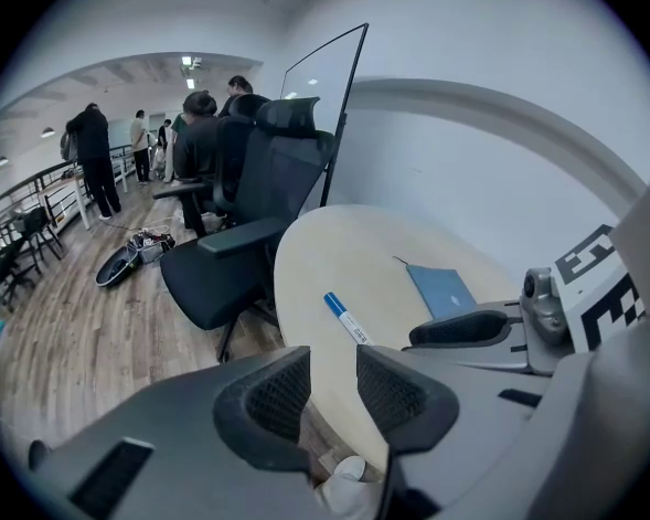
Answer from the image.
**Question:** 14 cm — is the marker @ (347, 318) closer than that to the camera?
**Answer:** No

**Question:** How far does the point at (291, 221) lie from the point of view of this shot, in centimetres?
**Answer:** 68.9 cm

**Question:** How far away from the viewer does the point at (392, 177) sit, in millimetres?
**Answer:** 1041 mm

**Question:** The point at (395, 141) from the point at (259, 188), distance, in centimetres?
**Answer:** 92.9 cm

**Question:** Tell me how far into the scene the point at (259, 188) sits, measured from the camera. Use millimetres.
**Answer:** 757 mm

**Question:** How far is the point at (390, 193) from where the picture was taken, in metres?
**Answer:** 1.090 m

